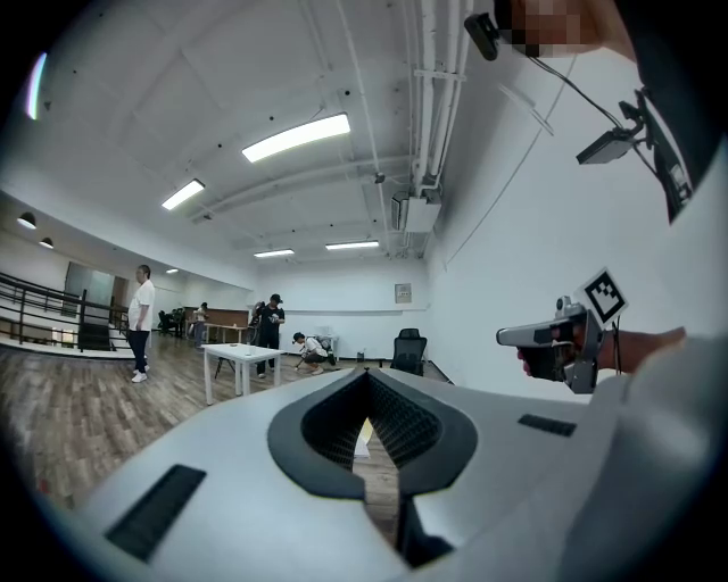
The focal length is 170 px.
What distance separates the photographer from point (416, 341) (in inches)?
96.65

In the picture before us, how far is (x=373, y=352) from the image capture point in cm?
465.4

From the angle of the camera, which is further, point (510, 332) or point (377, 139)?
point (377, 139)

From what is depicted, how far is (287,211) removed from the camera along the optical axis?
3418 millimetres

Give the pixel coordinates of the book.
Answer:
(364, 437)

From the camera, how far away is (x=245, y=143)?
5.914 ft

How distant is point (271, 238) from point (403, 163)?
3.854 metres

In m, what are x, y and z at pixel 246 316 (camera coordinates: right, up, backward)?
(-4.108, -1.039, -5.271)

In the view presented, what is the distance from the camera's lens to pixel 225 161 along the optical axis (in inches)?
79.50

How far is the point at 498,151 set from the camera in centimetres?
103.4

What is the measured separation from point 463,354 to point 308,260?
4998mm

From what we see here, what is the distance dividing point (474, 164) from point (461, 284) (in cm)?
161.6

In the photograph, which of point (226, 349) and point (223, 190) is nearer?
point (226, 349)

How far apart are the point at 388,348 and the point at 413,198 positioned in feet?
12.462

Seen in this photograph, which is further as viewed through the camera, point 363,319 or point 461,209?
point 363,319

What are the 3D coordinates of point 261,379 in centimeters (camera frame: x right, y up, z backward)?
(-193.3, -173.4, -271.7)

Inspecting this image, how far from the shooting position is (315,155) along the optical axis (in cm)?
219.6

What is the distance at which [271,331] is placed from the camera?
3245mm
